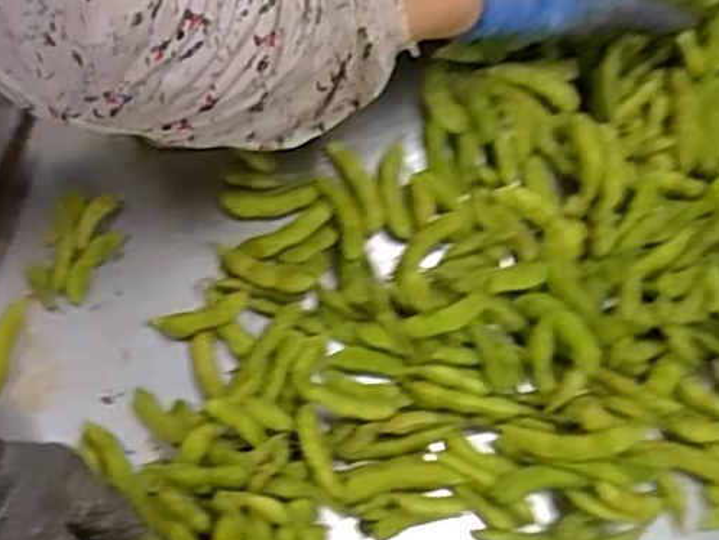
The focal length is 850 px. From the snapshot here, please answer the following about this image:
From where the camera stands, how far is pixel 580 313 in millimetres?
466

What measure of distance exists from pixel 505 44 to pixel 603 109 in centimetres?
6.9

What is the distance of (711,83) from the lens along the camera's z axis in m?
0.545

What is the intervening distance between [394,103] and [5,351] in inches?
10.53

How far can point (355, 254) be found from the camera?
1.556 ft

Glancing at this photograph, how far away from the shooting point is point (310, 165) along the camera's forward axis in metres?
0.502

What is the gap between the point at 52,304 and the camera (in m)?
0.447

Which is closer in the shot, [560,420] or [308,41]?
[308,41]

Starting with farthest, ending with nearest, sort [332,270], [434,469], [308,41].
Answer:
[332,270], [434,469], [308,41]

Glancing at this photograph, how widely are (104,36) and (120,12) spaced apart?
0.011 meters

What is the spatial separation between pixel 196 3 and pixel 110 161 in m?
0.194

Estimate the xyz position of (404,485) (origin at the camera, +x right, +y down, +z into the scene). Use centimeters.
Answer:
(2.2, 10.8, 42.6)

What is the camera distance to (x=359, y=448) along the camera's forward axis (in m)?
0.430

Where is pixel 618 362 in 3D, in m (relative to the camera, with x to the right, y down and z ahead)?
(0.131, 0.049, 0.466)

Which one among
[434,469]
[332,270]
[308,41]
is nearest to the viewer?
[308,41]

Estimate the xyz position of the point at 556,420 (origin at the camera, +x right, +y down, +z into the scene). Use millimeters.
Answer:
(96, 76, 440)

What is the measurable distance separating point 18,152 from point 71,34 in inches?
7.55

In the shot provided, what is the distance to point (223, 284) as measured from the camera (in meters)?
0.457

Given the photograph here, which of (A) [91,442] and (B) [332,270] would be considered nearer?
(A) [91,442]

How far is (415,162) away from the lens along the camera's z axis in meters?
0.513

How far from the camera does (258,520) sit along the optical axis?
0.406 metres

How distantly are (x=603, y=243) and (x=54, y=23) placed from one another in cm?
31.6
